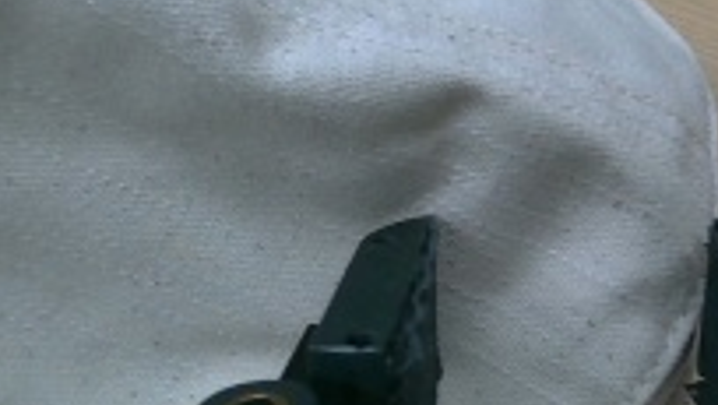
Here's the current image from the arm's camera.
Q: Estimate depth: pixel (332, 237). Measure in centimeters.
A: 12.9 cm.
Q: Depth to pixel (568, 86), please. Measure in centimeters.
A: 10.9 cm.
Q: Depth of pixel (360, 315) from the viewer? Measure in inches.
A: 3.2 in.
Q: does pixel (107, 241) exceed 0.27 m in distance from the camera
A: Nope.
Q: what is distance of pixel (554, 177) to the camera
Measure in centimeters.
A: 10.7 cm.
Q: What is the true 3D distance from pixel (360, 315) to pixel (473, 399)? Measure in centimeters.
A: 3.9 cm.
